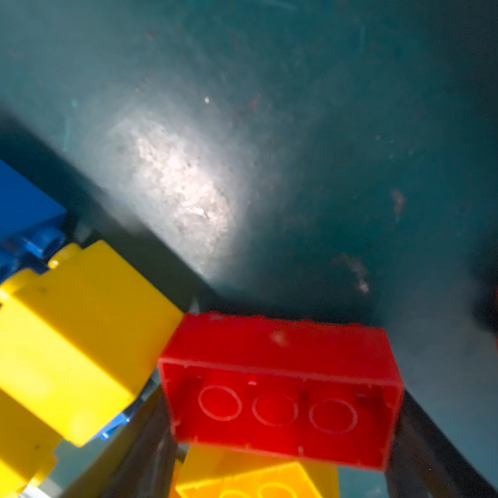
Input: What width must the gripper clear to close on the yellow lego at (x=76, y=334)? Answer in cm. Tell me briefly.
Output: Approximately 4.3 centimetres.
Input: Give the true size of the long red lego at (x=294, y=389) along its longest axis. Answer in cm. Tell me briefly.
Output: Estimated 6.4 centimetres.
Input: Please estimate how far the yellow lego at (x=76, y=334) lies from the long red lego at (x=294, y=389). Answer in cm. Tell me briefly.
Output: Around 6.0 centimetres.
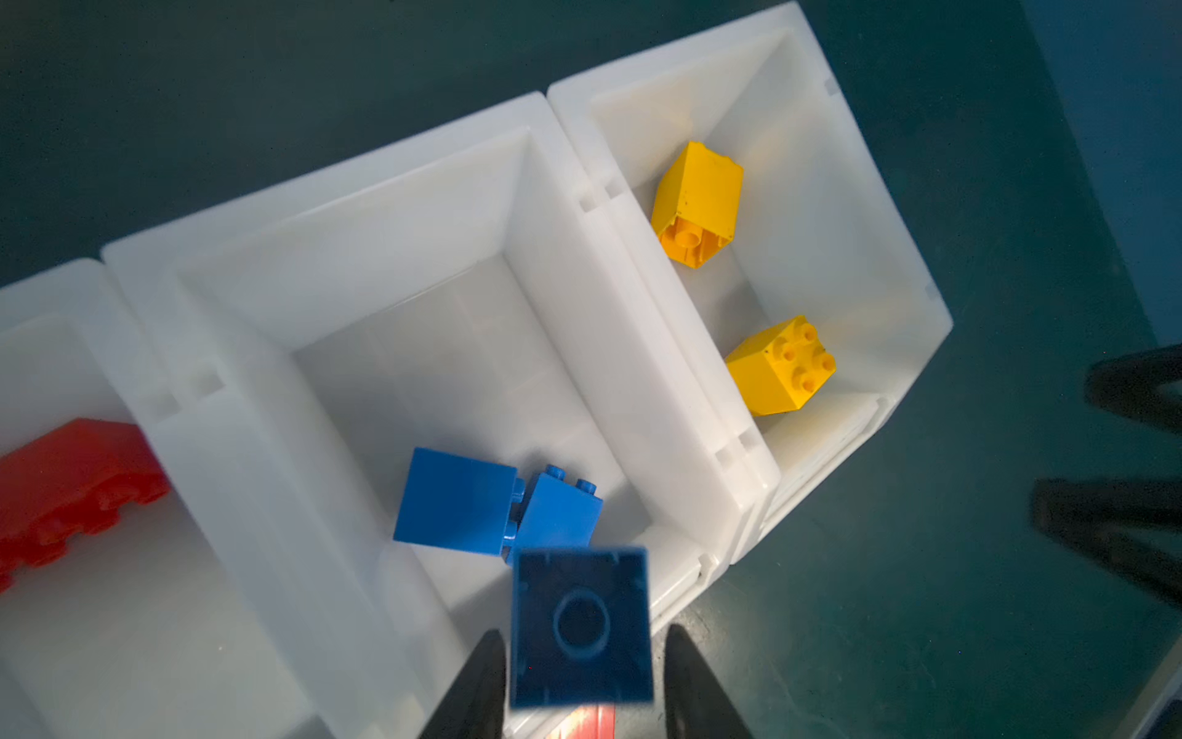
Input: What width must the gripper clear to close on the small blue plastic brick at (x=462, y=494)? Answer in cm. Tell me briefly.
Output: Approximately 3.8 centimetres.
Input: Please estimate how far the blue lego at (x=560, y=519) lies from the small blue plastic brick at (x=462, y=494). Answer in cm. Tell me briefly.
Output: Around 4.3 centimetres.
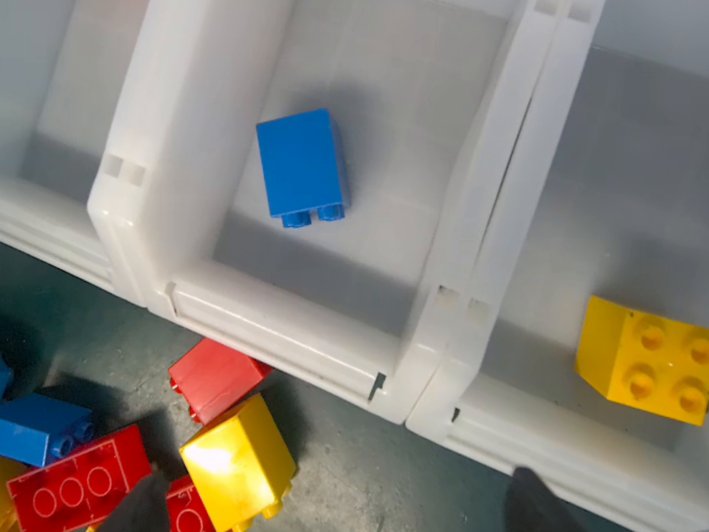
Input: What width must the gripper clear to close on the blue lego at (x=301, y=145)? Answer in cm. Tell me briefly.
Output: Approximately 3.4 centimetres.
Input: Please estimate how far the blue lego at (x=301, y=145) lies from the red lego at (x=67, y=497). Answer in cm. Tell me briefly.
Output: Around 19.7 centimetres.
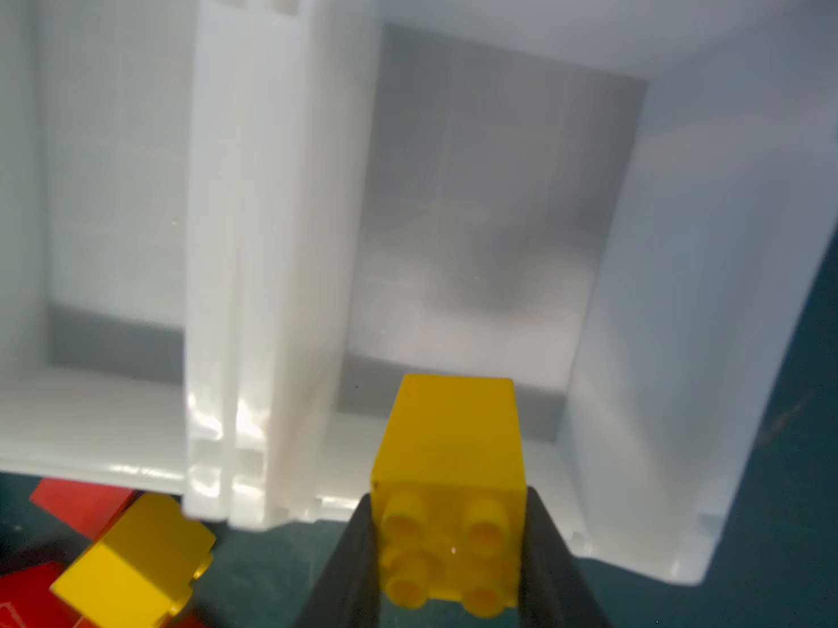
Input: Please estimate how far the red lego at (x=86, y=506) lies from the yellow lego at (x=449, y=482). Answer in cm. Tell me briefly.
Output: Around 18.4 centimetres.
